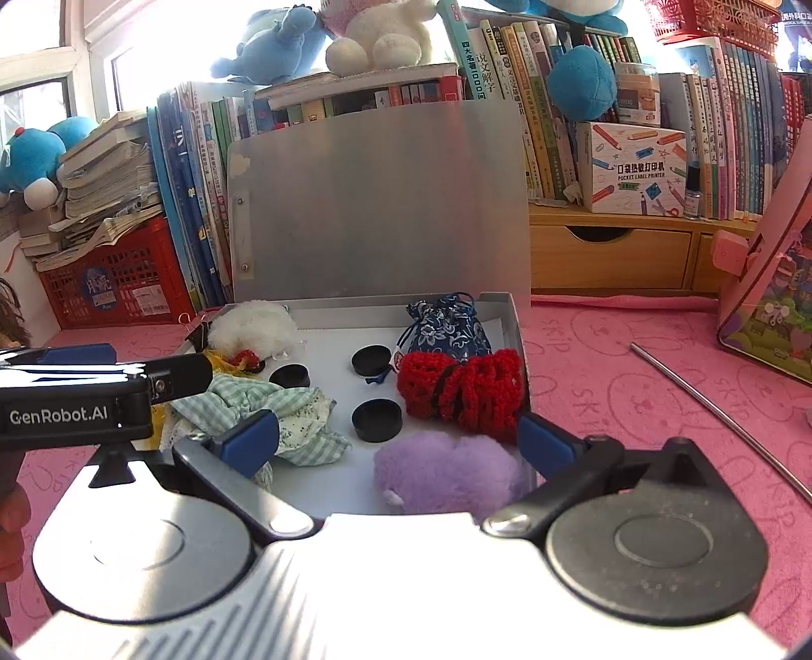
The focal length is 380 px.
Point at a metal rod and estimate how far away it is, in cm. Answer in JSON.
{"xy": [720, 411], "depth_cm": 20.1}
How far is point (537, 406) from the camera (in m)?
0.252
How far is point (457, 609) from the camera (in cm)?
3.8
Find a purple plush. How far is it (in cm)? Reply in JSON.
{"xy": [447, 472], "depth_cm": 17.2}
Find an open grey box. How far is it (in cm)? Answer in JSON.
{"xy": [513, 325], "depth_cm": 29.7}
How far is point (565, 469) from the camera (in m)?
0.073
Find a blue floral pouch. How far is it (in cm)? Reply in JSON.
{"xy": [447, 327], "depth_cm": 29.2}
